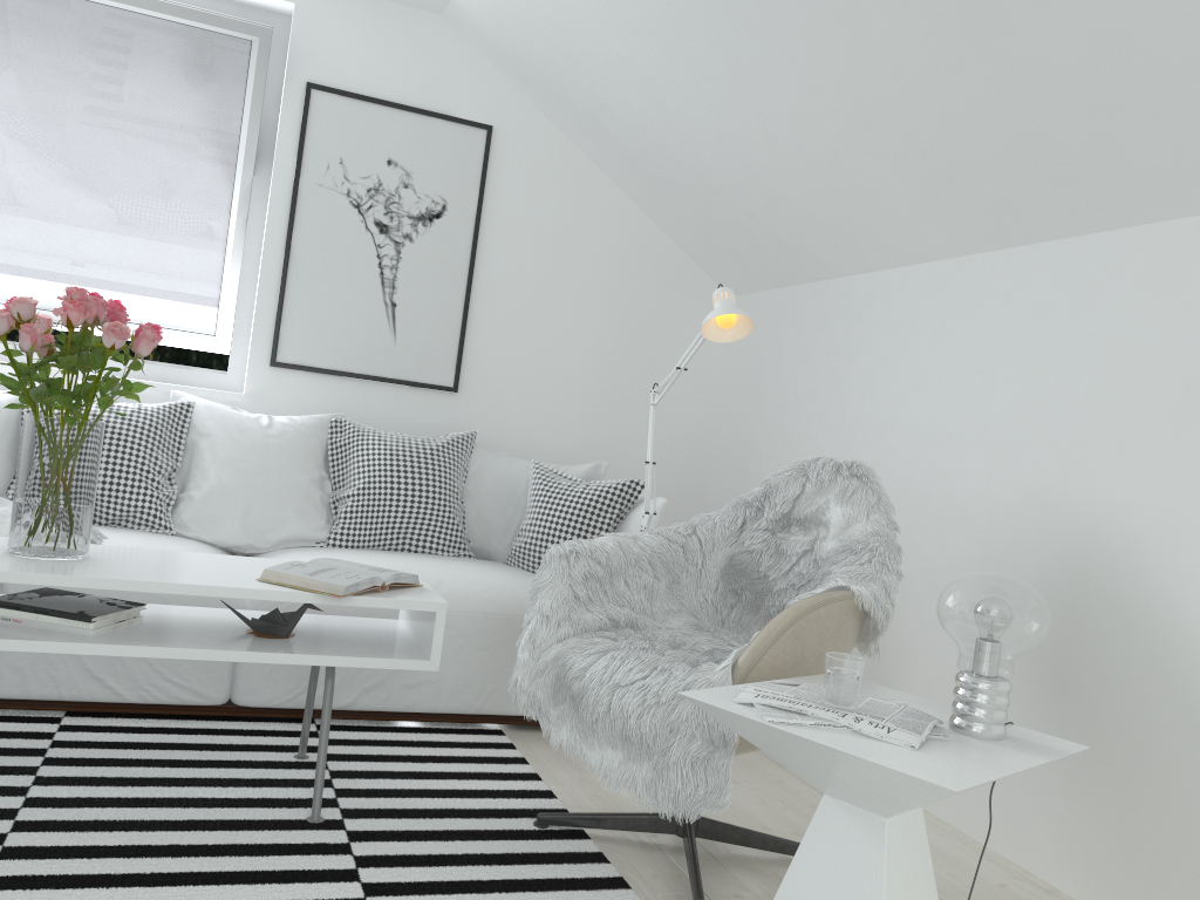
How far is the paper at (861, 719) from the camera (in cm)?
178.8
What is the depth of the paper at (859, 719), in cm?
178.8
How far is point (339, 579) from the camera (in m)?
2.44
